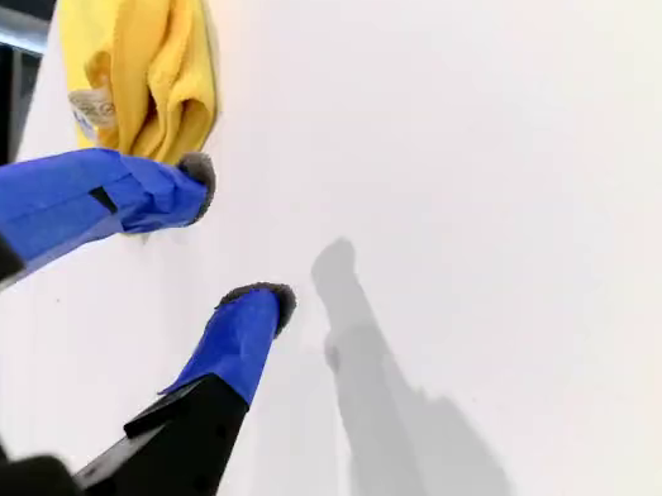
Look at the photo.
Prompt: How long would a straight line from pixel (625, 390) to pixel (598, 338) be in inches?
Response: 0.4 inches

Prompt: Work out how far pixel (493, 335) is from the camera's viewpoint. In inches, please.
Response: 5.6 inches

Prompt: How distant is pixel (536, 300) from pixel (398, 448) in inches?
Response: 2.3 inches

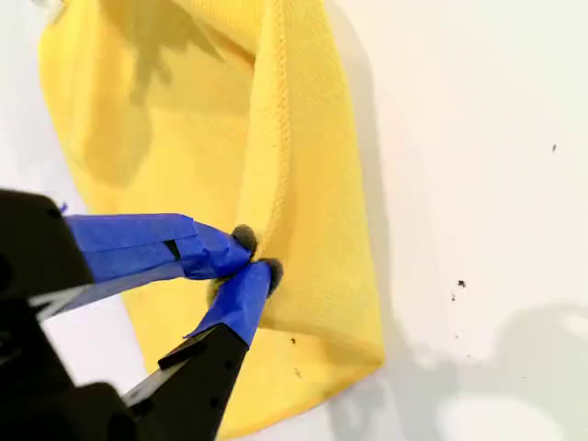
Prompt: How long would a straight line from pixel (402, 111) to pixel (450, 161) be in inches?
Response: 1.4 inches

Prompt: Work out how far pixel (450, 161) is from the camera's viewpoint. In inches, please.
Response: 8.0 inches

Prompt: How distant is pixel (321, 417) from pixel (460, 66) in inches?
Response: 8.4 inches

